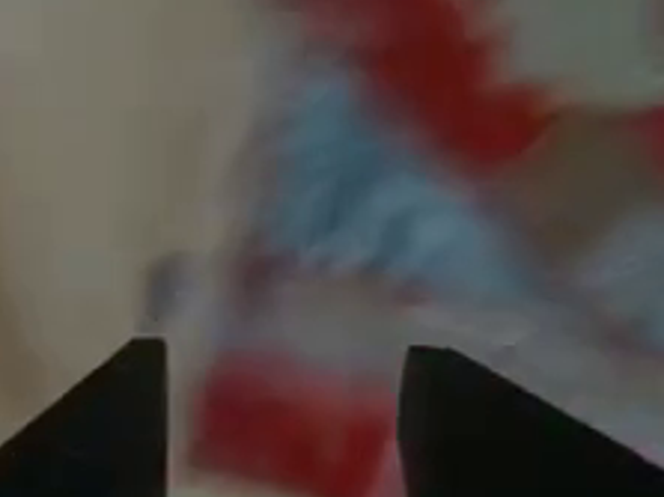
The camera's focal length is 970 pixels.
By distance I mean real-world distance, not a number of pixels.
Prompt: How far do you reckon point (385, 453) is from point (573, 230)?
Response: That's roughly 6.7 cm.

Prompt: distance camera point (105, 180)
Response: Depth: 20.7 cm.

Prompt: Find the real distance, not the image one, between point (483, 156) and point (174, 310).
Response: Somewhere around 7.7 cm.

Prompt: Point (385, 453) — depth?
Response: Roughly 23.0 cm.

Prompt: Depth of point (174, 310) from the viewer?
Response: It's roughly 21.9 cm from the lens.

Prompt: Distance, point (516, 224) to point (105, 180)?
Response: My estimate is 8.8 cm.

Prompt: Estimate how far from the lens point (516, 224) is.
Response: Approximately 20.9 cm.

